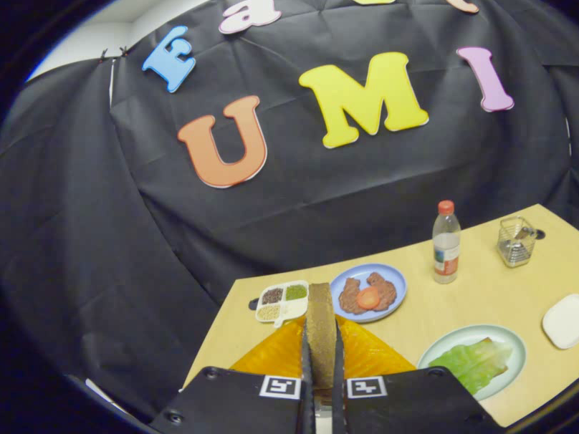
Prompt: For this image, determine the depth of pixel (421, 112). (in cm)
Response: About 58.0cm

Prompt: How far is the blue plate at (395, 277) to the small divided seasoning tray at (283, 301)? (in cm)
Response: About 31.9cm

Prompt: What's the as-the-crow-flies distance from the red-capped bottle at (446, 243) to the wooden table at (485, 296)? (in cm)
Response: About 19.0cm

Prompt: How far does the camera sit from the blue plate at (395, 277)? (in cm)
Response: About 53.8cm

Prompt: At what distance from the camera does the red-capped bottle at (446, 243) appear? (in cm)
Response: About 40.8cm

